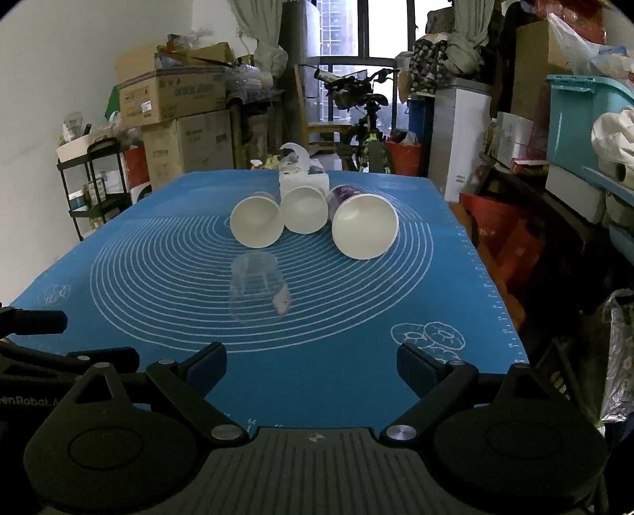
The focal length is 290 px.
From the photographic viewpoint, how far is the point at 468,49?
4.209 feet

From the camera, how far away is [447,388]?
0.246ft

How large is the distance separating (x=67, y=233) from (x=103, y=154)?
543mm

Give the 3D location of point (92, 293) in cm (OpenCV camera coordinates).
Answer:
(-28.4, 1.8, 30.0)

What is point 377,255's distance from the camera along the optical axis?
13.77 inches

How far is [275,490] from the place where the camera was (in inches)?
1.59

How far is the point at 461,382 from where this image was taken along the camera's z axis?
0.253 feet

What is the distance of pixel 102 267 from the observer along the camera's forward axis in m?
0.349

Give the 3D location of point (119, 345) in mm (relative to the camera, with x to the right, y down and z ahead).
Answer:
(-185, 63, 232)

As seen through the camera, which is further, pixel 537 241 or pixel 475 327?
pixel 537 241

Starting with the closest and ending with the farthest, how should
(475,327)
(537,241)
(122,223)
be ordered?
(475,327)
(122,223)
(537,241)

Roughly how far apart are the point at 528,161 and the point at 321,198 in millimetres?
807

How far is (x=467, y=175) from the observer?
136.5 cm

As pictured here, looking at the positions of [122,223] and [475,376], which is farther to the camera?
[122,223]

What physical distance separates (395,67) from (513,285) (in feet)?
9.095

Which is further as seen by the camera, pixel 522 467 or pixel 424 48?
pixel 424 48

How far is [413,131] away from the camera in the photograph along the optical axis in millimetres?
2188

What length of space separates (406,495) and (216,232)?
432 mm

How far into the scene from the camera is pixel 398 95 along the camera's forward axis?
212.1cm

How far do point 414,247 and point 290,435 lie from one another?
0.357 metres

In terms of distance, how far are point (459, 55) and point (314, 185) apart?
1.768m

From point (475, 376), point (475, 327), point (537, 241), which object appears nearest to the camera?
point (475, 376)

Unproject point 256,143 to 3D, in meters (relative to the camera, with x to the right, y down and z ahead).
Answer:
(-0.359, -0.834, 1.667)
